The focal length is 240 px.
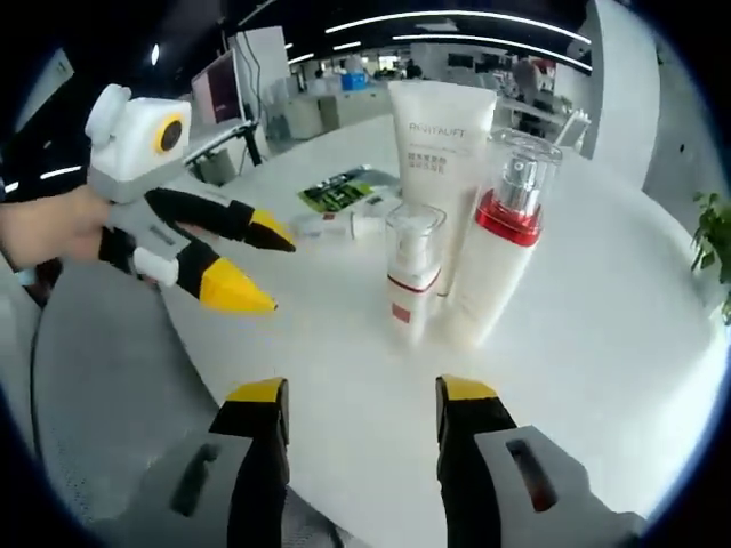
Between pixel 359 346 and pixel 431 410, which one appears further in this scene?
pixel 359 346

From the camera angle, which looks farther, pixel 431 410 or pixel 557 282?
pixel 557 282

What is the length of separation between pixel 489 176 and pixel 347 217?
0.680ft

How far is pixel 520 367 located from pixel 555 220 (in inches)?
10.90

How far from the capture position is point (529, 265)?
243mm

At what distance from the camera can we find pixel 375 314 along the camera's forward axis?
0.23 meters

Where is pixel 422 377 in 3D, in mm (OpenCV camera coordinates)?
(49, 82, 179)

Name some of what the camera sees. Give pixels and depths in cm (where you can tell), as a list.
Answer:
- small clear-capped bottle (411,274)
- small white tube (343,225): 29.3 cm
- red-banded pump bottle (503,264): 11.5 cm
- green sachet (337,187): 41.2 cm
- tall white tube (440,160): 12.0 cm

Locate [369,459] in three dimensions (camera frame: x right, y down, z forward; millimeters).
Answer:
(6, 134, 139)

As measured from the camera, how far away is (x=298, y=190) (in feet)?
1.43

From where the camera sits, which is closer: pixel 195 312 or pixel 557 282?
pixel 557 282

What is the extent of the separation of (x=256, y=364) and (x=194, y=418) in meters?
0.09

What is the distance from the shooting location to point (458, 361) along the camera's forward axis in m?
0.18

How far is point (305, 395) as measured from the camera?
0.18 metres

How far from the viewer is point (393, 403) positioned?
16.8 cm

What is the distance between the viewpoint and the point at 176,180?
0.463 ft

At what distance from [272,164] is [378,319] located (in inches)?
21.99

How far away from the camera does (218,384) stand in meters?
0.19
